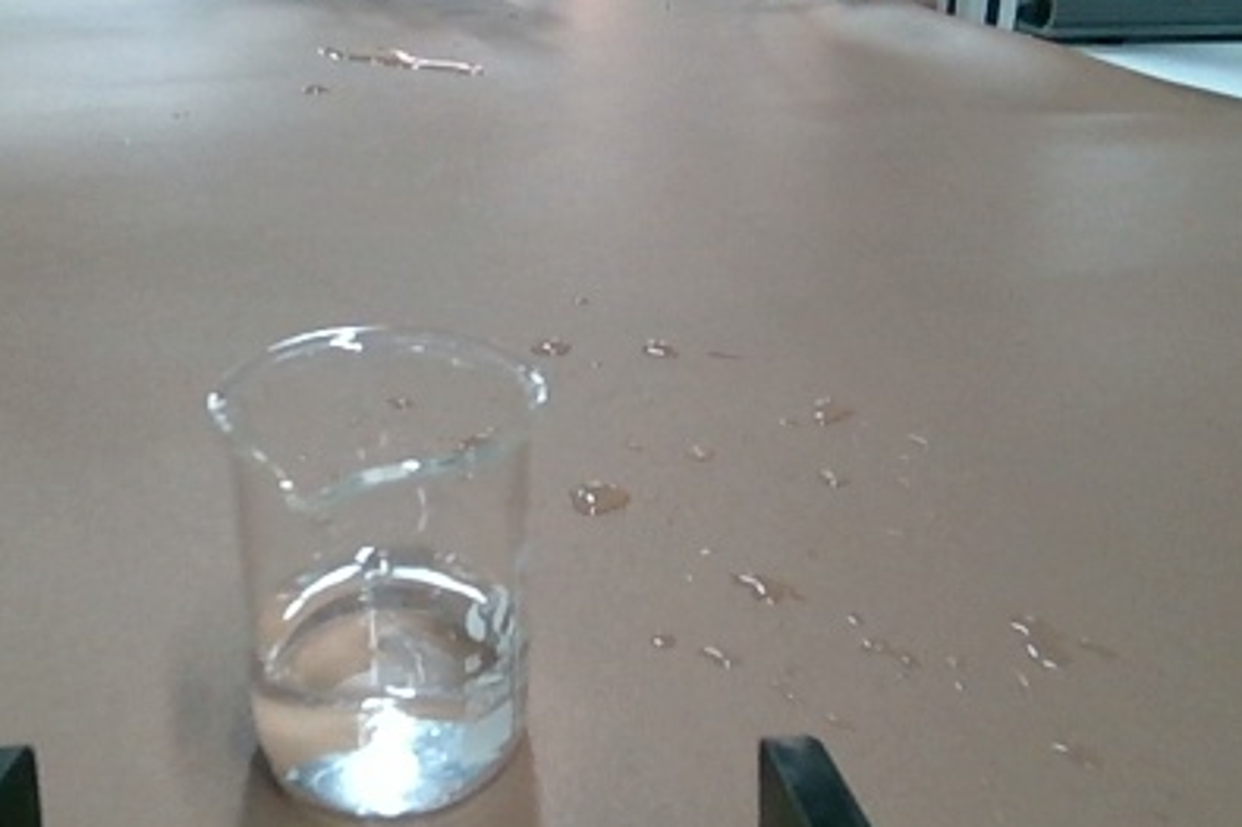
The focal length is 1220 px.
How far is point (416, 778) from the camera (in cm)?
18.4
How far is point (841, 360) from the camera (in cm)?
34.4
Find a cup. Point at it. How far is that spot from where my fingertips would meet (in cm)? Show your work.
Where the fingertips would meet: pixel (404, 756), depth ≈ 16.4 cm
Cup: pixel (432, 718), depth ≈ 18.6 cm
Forward = object depth - fingertip depth = 18.6 - 16.4 = 2.2 cm
Right of the fingertips ≈ 0.3 cm
Down from the fingertips ≈ 0.2 cm
Straight-line distance = √(forward² + right² + down²) = √(2.2² + 0.3² + 0.2²) = 2.2 cm
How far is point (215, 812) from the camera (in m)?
0.19
